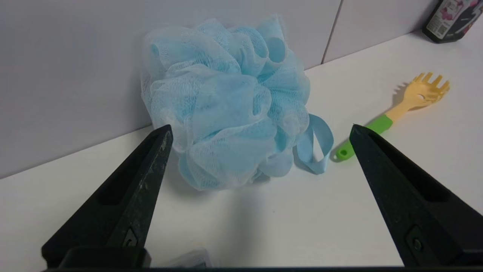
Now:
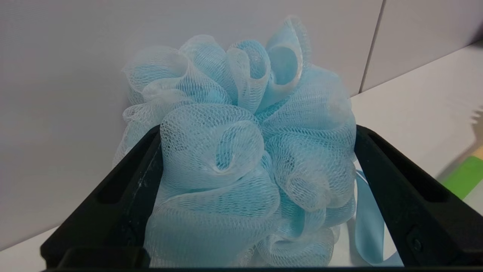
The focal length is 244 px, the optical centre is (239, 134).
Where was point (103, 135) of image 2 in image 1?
[124, 80]
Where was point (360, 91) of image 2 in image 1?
[322, 62]
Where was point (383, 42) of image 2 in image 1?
[342, 24]
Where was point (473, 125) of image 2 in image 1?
[393, 95]
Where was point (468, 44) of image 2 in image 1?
[409, 31]
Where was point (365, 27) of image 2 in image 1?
[329, 11]
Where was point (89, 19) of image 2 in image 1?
out of view
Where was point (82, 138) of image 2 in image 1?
[109, 80]
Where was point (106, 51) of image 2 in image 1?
[135, 15]
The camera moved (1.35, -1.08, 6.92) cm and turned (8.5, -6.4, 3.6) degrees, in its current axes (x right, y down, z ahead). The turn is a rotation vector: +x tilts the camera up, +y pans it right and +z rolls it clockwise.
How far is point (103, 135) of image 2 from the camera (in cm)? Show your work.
Match in image 1: (124, 80)
Lens distortion: small
With the camera's turn undone = (124, 80) rotated by (-8.5, 6.4, -3.6) degrees = (156, 125)
Shift in x = 156 − 103 = 53 px
Pixels from centre = 156 − 239 = -83 px
Depth = (focal length × move right − pixels from centre × move ahead) / shift = (244 × 1.35 − (-83) × 6.92) / 53 = (329.4 − (-574.36)) / 53 = 903.76 / 53 = 17.1 cm
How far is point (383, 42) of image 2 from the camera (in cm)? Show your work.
Match in image 1: (342, 24)
Lens distortion: small
With the camera's turn undone = (342, 24) rotated by (-8.5, 6.4, -3.6) degrees = (363, 54)
Shift in x = 363 − 383 = -20 px
Pixels from centre = 363 − 239 = 124 px
Depth = (focal length × move right − pixels from centre × move ahead) / shift = (244 × 1.35 − 124 × 6.92) / (-20) = (329.4 − 858.08) / (-20) = -528.68 / (-20) = 26.4 cm
